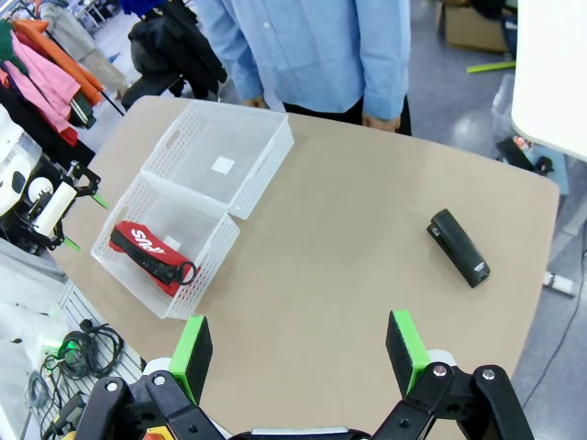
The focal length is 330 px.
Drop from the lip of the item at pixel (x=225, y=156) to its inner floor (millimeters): 73
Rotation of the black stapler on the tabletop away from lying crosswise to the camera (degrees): 63
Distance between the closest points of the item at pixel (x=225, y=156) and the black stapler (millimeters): 296
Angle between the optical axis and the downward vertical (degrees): 33
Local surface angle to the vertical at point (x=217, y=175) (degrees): 89
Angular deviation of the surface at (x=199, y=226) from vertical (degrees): 89
